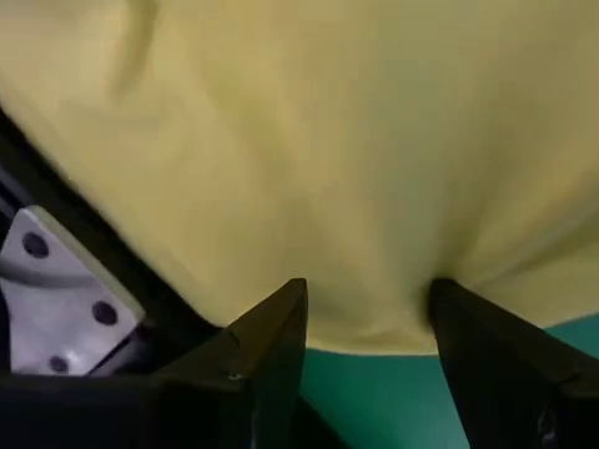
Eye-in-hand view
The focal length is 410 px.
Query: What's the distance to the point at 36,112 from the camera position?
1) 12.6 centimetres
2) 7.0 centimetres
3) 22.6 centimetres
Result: 1
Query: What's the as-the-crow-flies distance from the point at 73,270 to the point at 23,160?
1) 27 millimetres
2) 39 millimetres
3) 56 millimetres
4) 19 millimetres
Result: 2
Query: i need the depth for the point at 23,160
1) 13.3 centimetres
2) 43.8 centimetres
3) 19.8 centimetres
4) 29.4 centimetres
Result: 1
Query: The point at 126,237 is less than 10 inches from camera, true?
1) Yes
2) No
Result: 1
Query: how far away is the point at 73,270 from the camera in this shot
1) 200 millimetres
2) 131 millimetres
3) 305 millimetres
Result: 2
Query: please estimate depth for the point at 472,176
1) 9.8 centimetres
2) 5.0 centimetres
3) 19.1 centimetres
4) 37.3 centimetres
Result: 1
